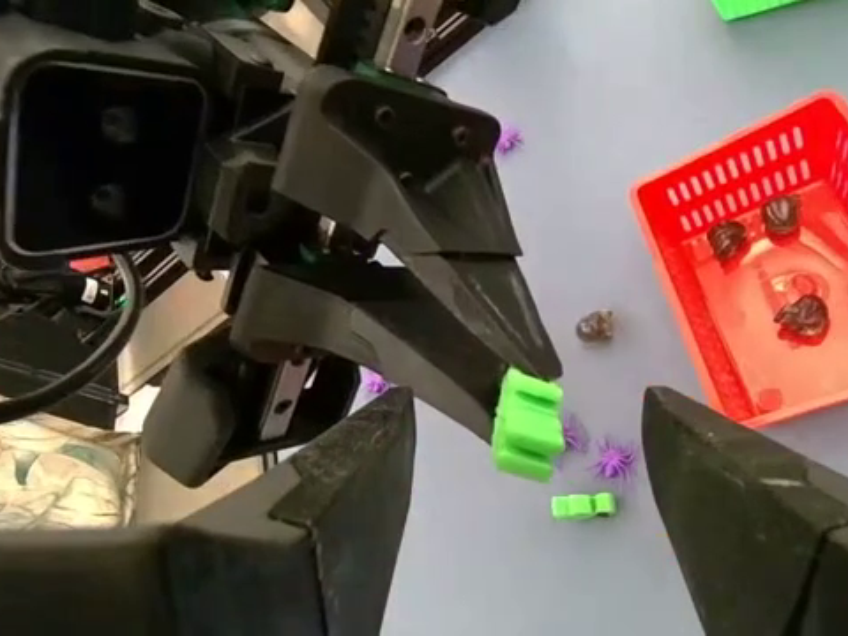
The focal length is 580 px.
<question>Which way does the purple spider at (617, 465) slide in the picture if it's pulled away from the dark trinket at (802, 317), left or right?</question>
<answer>Left</answer>
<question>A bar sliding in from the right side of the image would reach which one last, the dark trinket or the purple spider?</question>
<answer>The purple spider</answer>
